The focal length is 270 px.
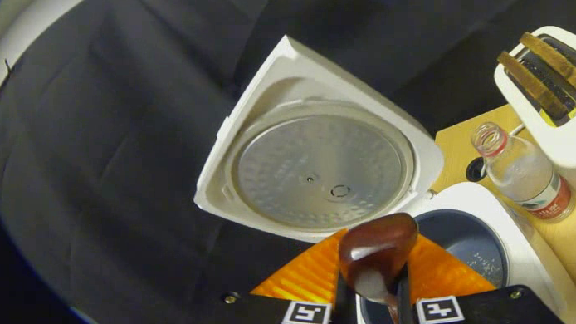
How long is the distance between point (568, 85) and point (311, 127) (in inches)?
10.19

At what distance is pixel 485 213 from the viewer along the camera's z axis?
204mm

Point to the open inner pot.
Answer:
[467, 244]

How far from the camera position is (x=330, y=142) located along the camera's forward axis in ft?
0.78

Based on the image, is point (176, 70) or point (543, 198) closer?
point (543, 198)

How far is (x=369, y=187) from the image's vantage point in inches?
11.01

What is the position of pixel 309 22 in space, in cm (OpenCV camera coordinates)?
(3.0, -32.6, 48.9)

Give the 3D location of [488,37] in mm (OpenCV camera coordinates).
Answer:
(346, -245, 325)

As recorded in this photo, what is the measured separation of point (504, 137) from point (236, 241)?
1.08 meters

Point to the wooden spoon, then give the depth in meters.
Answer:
(376, 247), 0.093 meters

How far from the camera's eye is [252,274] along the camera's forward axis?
1.00m

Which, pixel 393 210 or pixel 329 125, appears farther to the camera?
pixel 393 210

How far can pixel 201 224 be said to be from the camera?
1.03 meters

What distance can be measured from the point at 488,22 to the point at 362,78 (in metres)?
0.31

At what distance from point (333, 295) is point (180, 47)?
0.84 metres

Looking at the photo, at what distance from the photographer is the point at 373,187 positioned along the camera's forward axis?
0.28 meters

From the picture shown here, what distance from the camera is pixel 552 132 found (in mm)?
153

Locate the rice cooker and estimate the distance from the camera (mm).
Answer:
[500, 228], 179 mm

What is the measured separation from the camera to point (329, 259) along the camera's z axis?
0.12 m

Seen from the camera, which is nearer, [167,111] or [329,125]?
[329,125]
